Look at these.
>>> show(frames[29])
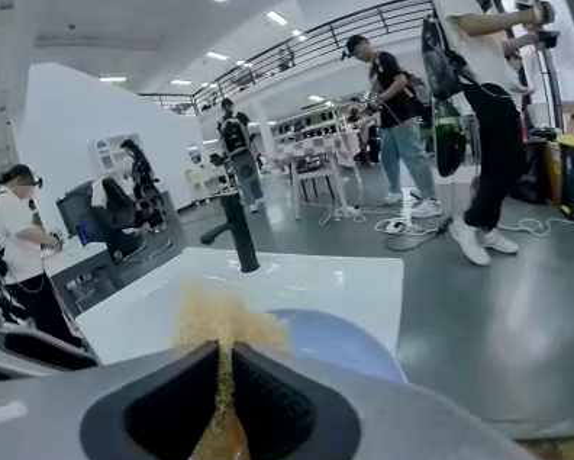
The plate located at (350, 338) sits 21.9 centimeters from the camera.
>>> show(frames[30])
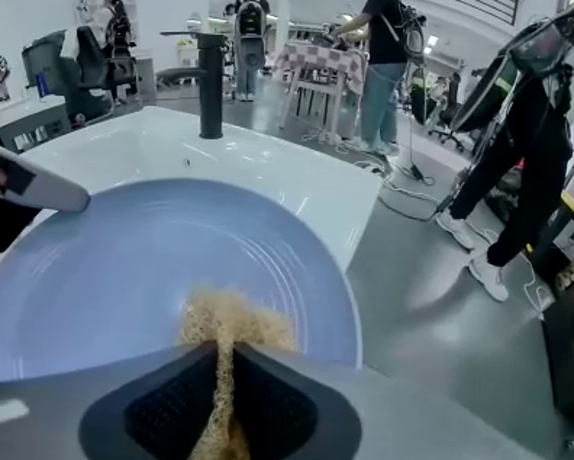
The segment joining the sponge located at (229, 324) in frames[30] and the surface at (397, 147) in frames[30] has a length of 256.5 centimeters.
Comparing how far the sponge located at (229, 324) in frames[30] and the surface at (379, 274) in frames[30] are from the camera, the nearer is the sponge located at (229, 324) in frames[30].
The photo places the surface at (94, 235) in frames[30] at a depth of 14.0 centimeters.
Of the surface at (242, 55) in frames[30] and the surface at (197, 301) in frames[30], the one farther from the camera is the surface at (242, 55) in frames[30].
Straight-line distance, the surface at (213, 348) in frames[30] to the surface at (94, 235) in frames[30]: 14.7 centimeters.
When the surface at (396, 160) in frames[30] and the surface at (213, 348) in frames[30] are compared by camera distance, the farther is the surface at (396, 160) in frames[30].
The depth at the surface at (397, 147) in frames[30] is 220.3 centimeters.
